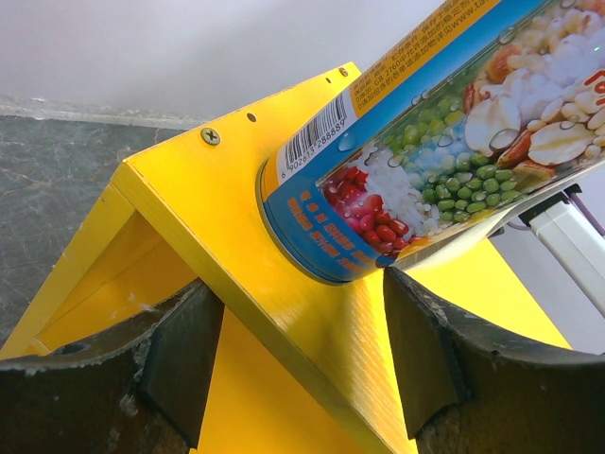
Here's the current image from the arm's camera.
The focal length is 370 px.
Q: What's the as-the-crow-flies distance from the can near (444, 142) to the counter near (237, 199)?
A: 7 millimeters
B: 32 millimeters
C: 71 millimeters
D: 15 millimeters
A: C
Q: Determine whether the can near (444, 142) is positioned farther from the camera than the counter near (237, 199).
A: No
B: Yes
A: A
Q: how much deeper in the frame is point (361, 34) than point (283, 255)
A: 1021 millimeters
B: 727 millimeters
C: 1432 millimeters
D: 518 millimeters
A: D
Q: What's the camera depth reading for point (453, 57)?
A: 89 millimeters
B: 184 millimeters
A: A
